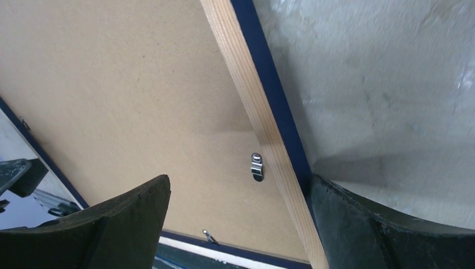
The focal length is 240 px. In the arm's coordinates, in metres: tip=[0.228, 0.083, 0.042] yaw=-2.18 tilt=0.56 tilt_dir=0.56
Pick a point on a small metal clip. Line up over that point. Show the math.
Small metal clip: pixel (256, 158)
Spot straight below the gripper: (256, 158)
Error right in the image ~ 0.000 m
Error up in the image ~ 0.000 m
Image right, in the arm's axes = (cos(yaw), sin(yaw)) = (cos(-2.18), sin(-2.18)) = (-0.572, -0.820)
Image up, in the arm's axes = (-sin(yaw), cos(yaw)) = (0.820, -0.572)
Move = error right * image right + error up * image up = 0.000 * (-0.572, -0.820) + 0.000 * (0.820, -0.572) = (0.000, 0.000) m
New position = tip + move = (0.228, 0.083) + (0.000, 0.000) = (0.228, 0.083) m
Length of the move = sqrt(0.000**2 + 0.000**2) = 0.000 m
Lined up already (within 0.02 m)? 0.000 < 0.02, so yes
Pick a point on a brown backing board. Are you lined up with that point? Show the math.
Brown backing board: pixel (117, 87)
Spot straight below the gripper: (256, 158)
Error right in the image ~ -0.134 m
Error up in the image ~ 0.023 m
Image right, in the arm's axes = (cos(yaw), sin(yaw)) = (cos(-2.18), sin(-2.18)) = (-0.572, -0.820)
Image up, in the arm's axes = (-sin(yaw), cos(yaw)) = (0.820, -0.572)
Move = error right * image right + error up * image up = -0.134 * (-0.572, -0.820) + 0.023 * (0.820, -0.572) = (0.096, 0.097) m
New position = tip + move = (0.228, 0.083) + (0.096, 0.097) = (0.324, 0.180) m
Length of the move = sqrt(0.096**2 + 0.097**2) = 0.136 m
Lined up (within 0.02 m)? 0.136 >= 0.02, so no
